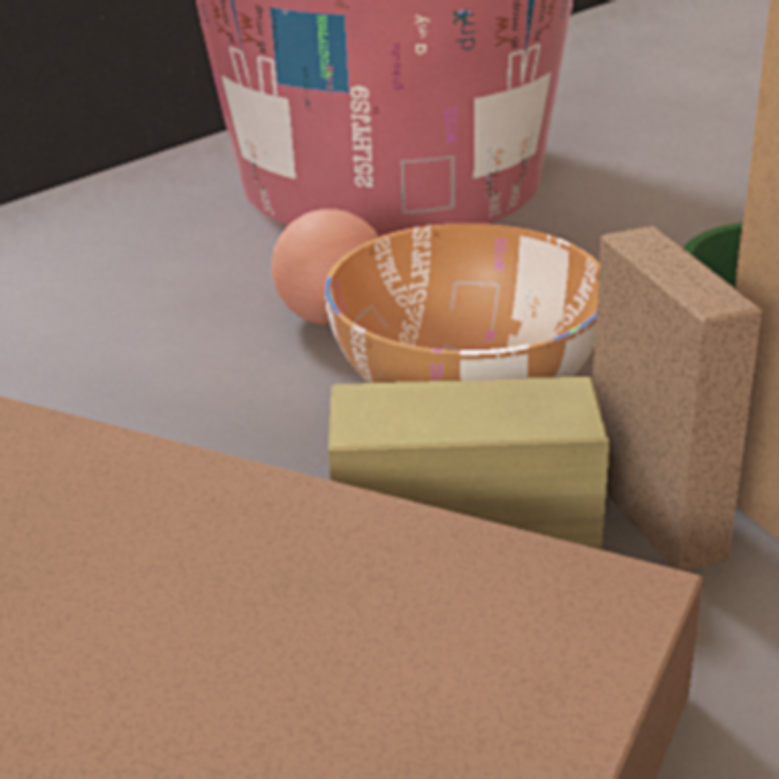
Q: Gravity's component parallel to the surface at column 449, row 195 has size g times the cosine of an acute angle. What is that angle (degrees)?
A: 8°
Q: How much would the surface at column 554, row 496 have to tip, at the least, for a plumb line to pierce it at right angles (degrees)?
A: 90°
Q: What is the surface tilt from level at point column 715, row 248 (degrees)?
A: 88°
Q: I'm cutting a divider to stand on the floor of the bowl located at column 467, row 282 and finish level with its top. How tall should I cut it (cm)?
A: 3.7 centimeters
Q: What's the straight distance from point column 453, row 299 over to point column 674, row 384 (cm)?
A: 13.6 centimeters
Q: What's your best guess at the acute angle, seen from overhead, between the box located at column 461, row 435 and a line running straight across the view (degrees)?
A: 1°
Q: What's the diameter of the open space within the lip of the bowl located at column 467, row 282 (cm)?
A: 8.4 centimeters
